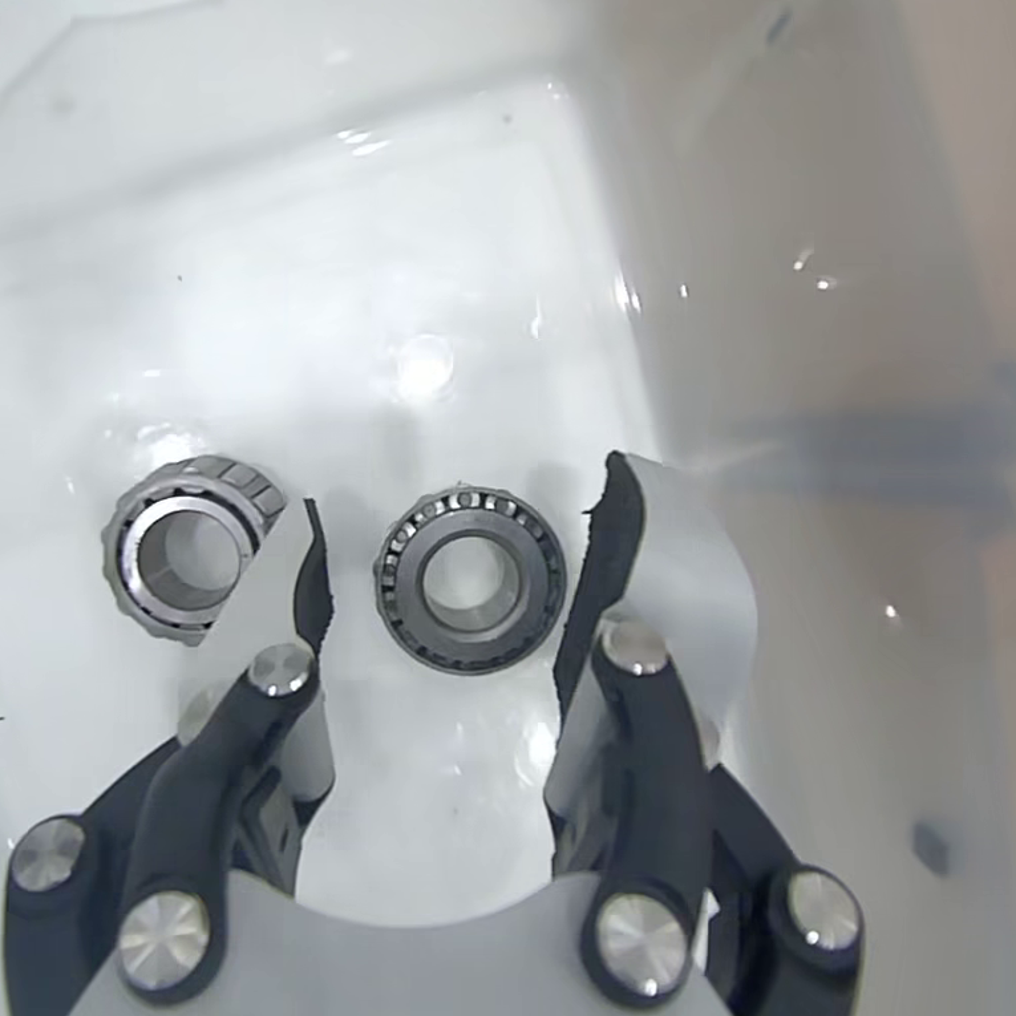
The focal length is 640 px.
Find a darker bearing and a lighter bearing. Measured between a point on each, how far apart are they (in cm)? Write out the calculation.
Darker bearing: at (472, 591), depth ~ 13.2 cm
Lighter bearing: at (190, 554), depth ~ 13.2 cm
Offset across the image ~ 5.9 cm
Depth offset = 13.2 - 13.2 = 0.0 cm
Straight-line distance = sqrt(offset across the image**2 + depth offset**2) = sqrt(5.9**2 + 0.0**2) = 5.9 cm
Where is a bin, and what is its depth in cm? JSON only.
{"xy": [932, 230], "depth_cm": 6.6}
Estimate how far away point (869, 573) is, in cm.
9.4
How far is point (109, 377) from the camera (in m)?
0.132
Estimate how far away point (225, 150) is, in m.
0.127
